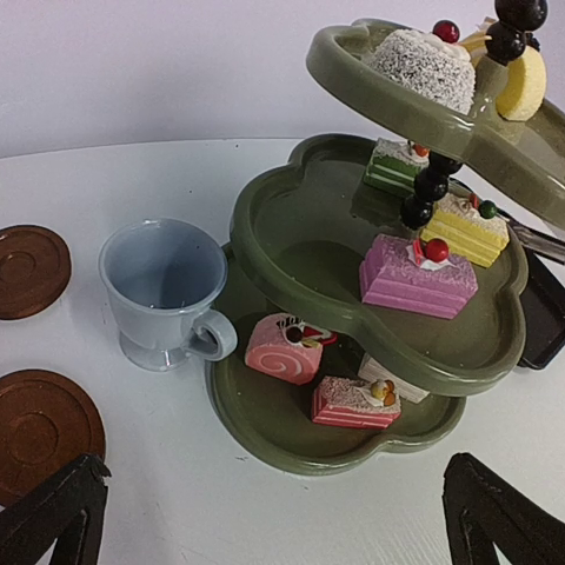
(1) Which of the pale blue cup or the green cake located at (397, 161) survives longer if the picture is cropped upward from its bottom?
Solution: the green cake
(2) If someone accidentally deleted half the image and the pale blue cup survived, which half went, left or right?
Solution: right
(3) Suppose the pale blue cup stays put and the green cake located at (397, 161) gets nudged toward it. Seen from the camera, does the green cake located at (397, 161) slide left or right?
Solution: left
(4) If the pink cake located at (394, 283) slid straight toward the gripper, which way would it move across this image, right or left?
Solution: left
(5) If the items were numbered upward starting from the bottom of the picture, which of the pale blue cup or the green cake located at (397, 161) gets the smaller number?
Solution: the pale blue cup
(6) Trimming one side off the image so that the green cake located at (397, 161) stays in, which side goes, the left or right?
Solution: left
